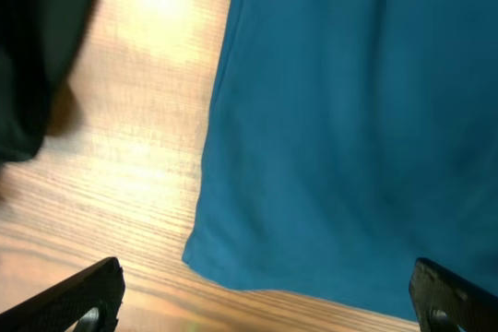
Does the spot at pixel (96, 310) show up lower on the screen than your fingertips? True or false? True
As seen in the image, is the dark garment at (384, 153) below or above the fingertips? Above
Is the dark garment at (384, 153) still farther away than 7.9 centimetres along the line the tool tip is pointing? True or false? True
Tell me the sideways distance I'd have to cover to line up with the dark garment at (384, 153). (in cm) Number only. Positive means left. -8.5
